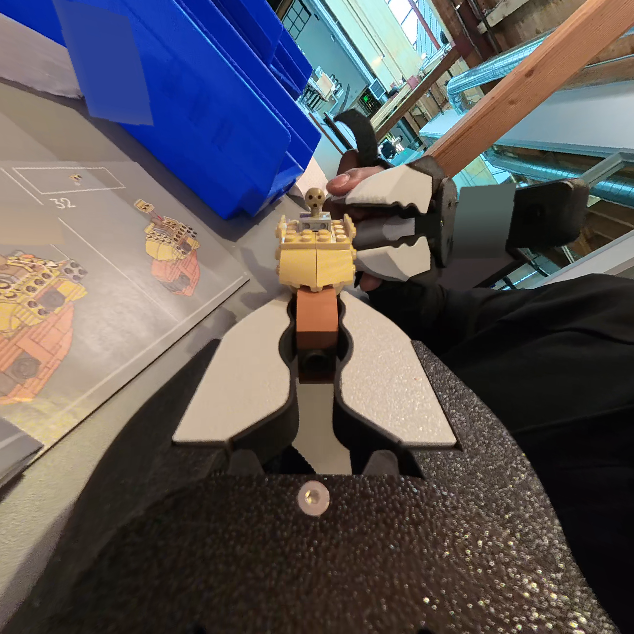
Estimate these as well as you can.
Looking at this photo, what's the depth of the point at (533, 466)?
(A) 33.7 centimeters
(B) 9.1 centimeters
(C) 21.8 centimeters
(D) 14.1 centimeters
(C) 21.8 centimeters
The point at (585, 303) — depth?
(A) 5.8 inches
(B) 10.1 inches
(B) 10.1 inches
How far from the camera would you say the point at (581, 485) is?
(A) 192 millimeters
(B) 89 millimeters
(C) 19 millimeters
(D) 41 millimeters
(A) 192 millimeters
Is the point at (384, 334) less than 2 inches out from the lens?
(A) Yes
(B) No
(B) No
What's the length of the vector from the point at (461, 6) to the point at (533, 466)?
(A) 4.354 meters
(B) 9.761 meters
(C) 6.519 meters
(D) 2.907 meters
(C) 6.519 meters
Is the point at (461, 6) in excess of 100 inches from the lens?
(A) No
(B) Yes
(B) Yes
